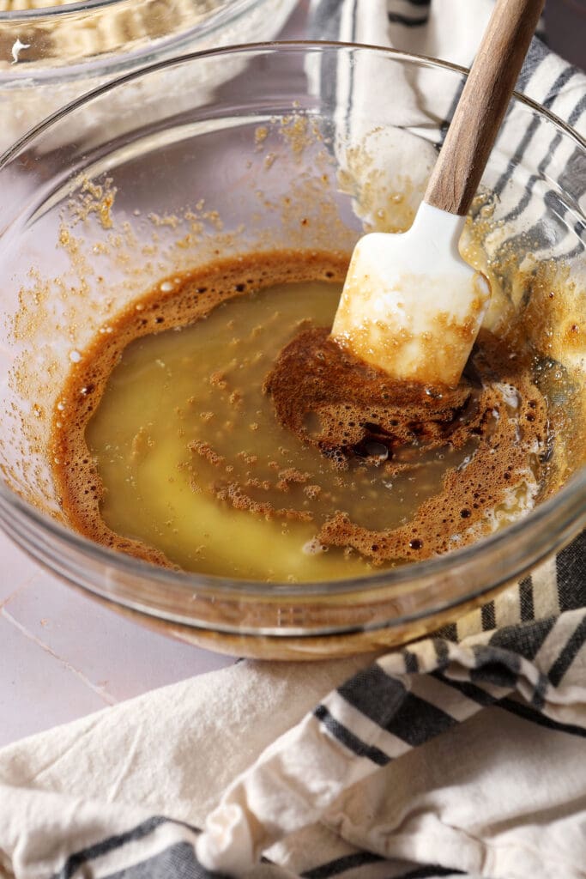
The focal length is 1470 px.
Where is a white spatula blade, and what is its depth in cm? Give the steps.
Location: (413, 300)
Edges: (405, 379), (425, 203)
Apparent size = sqrt((425 - 405)**2 + (379 - 203)**2) = 177 px
True size ~ 6.0 cm
Depth = focal length * true size / apparent size = 1470 * 6.0 / 177 = 49.8 cm
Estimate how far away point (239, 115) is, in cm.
53.3
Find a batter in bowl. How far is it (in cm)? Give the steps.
Location: (285, 434)
Edges: (57, 413), (548, 459)
Apparent size = sqrt((548 - 57)**2 + (459 - 413)**2) = 493 px
True size ~ 16.4 cm
Depth = focal length * true size / apparent size = 1470 * 16.4 / 493 = 48.9 cm
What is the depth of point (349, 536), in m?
0.462
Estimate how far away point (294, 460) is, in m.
0.482
